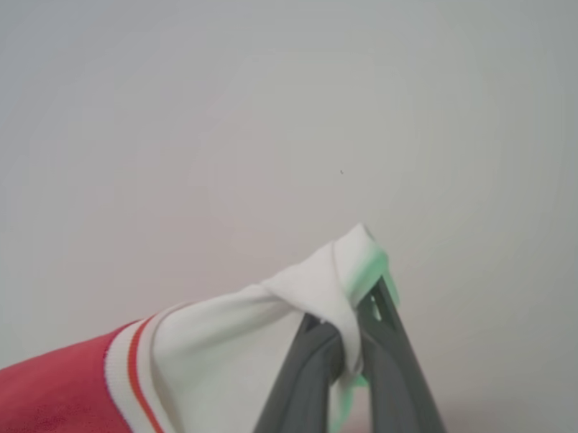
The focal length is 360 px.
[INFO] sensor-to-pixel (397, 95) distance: 11.3 inches
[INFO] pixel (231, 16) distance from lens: 12.1 inches
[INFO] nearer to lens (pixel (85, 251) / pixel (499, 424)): pixel (499, 424)
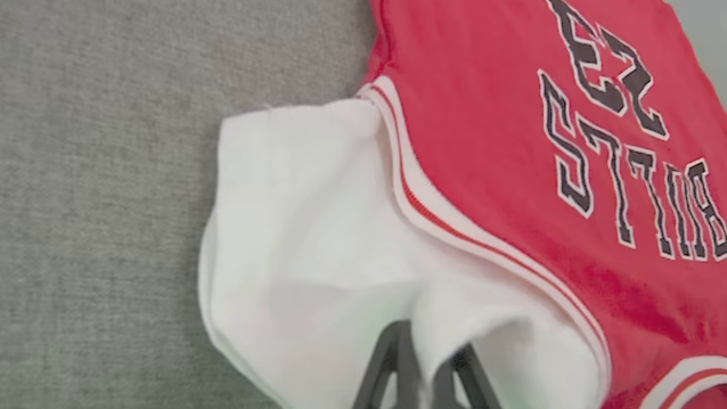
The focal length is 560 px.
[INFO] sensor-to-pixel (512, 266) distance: 6.6 inches
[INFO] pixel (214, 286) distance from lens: 5.4 inches
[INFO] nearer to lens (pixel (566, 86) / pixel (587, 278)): pixel (587, 278)
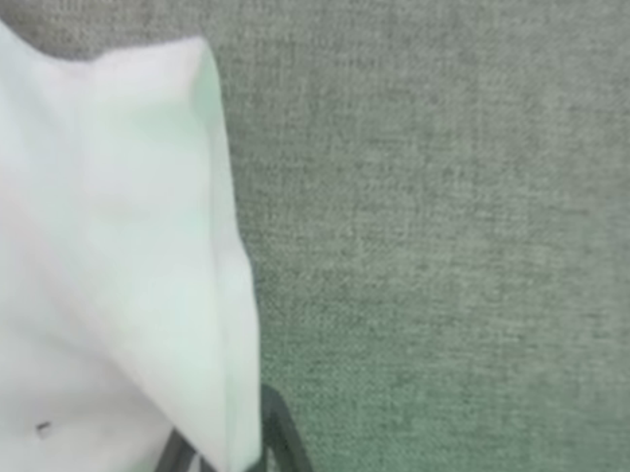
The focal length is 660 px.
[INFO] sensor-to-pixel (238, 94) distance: 4.8 inches
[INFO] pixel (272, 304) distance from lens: 4.6 inches
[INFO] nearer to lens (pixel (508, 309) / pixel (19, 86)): pixel (19, 86)
